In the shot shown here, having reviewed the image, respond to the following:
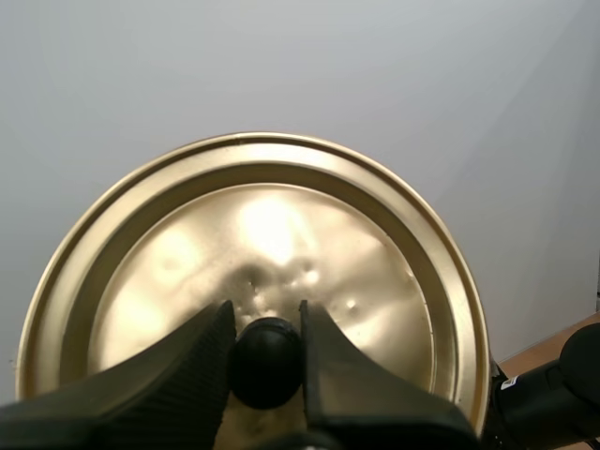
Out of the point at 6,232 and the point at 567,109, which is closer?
the point at 6,232

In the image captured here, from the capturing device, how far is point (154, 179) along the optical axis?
0.508ft

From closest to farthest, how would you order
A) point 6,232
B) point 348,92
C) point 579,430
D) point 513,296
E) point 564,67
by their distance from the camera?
point 579,430, point 6,232, point 348,92, point 564,67, point 513,296

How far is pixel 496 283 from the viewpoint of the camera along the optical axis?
2.028 feet

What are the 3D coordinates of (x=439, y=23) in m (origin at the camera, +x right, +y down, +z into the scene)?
(0.164, -0.248, 0.448)

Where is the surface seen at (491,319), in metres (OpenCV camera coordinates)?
(0.327, 0.168, 0.640)

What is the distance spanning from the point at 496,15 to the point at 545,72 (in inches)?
4.93

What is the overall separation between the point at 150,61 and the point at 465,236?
48.4cm

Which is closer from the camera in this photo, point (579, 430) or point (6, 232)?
point (579, 430)

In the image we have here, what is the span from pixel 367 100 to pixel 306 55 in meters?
0.092

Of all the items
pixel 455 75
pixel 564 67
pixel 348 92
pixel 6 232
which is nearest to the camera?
pixel 6 232

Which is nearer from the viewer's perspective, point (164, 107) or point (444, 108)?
point (164, 107)

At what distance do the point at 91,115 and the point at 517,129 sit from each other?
556 mm

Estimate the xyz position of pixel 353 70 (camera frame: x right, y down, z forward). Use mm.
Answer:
(55, -179, 424)

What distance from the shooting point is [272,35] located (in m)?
0.380

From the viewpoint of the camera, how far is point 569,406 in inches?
10.31

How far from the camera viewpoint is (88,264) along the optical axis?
145 mm

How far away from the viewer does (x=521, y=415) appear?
0.285 m

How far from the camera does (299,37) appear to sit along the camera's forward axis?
1.285 feet

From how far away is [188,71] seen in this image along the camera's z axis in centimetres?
36.1

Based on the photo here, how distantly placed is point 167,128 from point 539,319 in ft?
2.368

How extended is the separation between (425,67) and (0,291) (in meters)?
0.527

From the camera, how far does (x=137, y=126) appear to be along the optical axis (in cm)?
35.5
